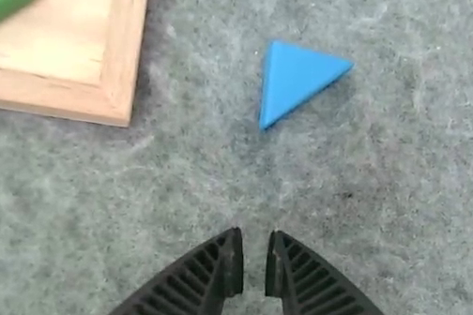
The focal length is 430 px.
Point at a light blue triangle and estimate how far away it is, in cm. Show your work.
Pixel: (295, 78)
Opposite edges: (269, 44), (308, 98)
Size in the image = √((308 − 269)² + (98 − 44)²) = 67 px
Real size ≈ 2.6 cm
Depth = focal length × real size ÷ size in the image = 430 × 2.6 ÷ 67 = 16.7 cm
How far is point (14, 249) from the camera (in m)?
0.14
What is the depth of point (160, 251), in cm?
14.8
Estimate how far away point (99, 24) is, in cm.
15.1
